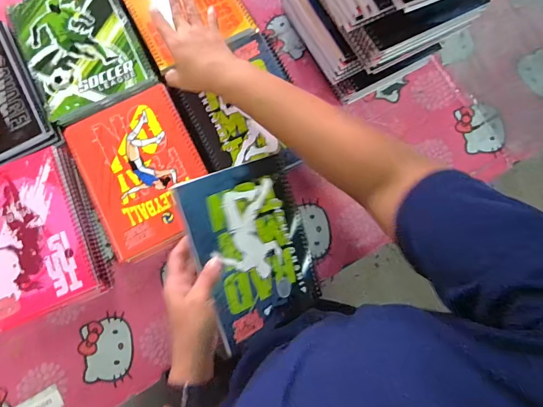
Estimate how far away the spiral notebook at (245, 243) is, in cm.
43.7
